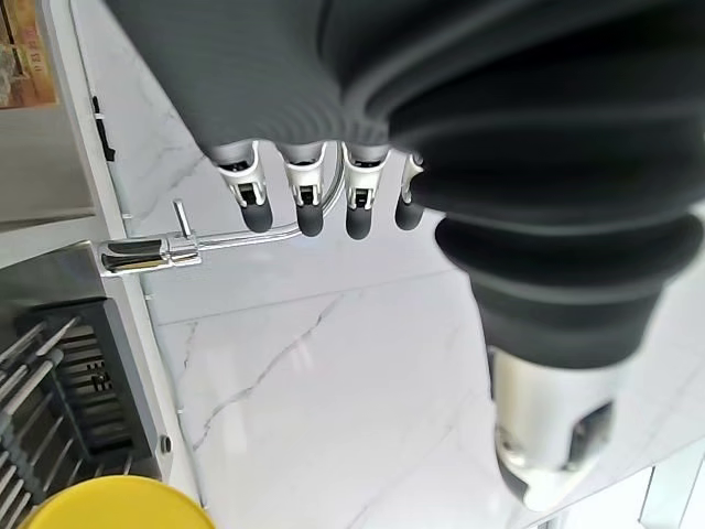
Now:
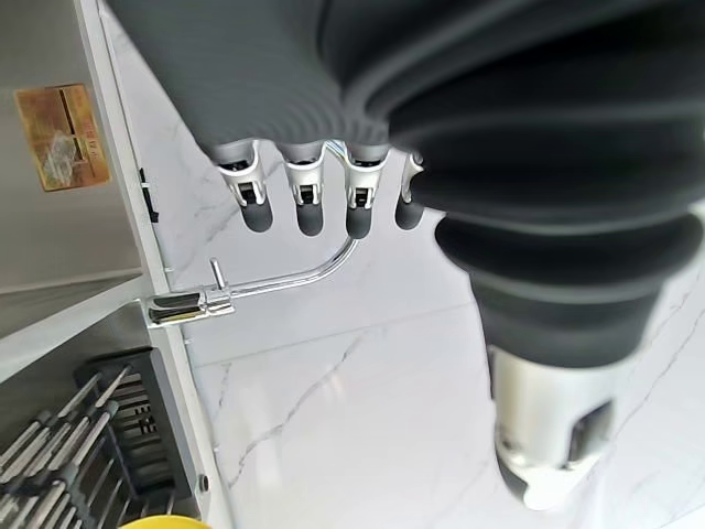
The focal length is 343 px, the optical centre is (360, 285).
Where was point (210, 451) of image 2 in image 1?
[174, 412]
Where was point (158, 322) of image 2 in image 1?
[112, 270]
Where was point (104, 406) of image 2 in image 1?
[46, 354]
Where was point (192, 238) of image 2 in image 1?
[154, 182]
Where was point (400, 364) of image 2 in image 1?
[375, 330]
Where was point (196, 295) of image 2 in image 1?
[157, 243]
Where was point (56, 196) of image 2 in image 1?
out of view
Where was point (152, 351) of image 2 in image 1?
[106, 301]
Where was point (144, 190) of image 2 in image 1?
[98, 121]
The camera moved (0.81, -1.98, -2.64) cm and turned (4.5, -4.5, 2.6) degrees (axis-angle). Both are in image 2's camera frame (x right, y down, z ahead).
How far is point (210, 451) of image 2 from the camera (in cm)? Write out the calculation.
Same point in image 1: (174, 412)
Lens distortion: small
Corrected for the turn = (174, 412) rotated by (-4.5, 4.5, -2.6) degrees = (208, 446)
Disparity in y = 446 - 451 = -5 px, too small to triangulate
Depth by eye ≈ 63.6 cm
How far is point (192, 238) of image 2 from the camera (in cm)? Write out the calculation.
Same point in image 1: (154, 182)
Lens distortion: small
Corrected for the turn = (154, 182) rotated by (-4.5, 4.5, -2.6) degrees = (189, 223)
Disparity in y = 223 - 238 = -15 px
Pixels from centre = 223 - 285 = -62 px
Depth = (focal length * move down - pixels from centre * move ahead) / disparity = (343 * (-1.98) - (-62) * (-2.64)) / (-15) = (-679.14 - 163.68) / (-15) = -842.82 / (-15) = 56.2 cm
